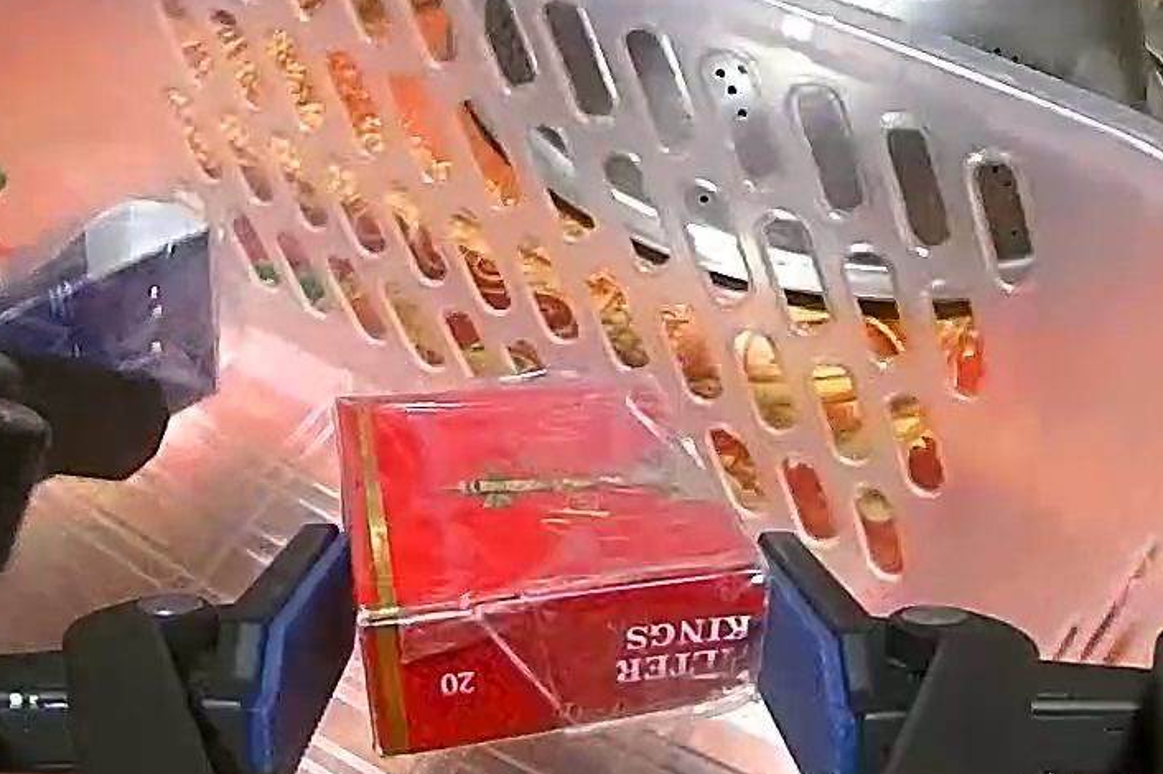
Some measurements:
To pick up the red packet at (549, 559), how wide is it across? About 4.2 centimeters.
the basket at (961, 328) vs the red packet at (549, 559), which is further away The basket.
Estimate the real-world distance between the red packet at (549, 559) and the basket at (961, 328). About 11.3 centimeters.
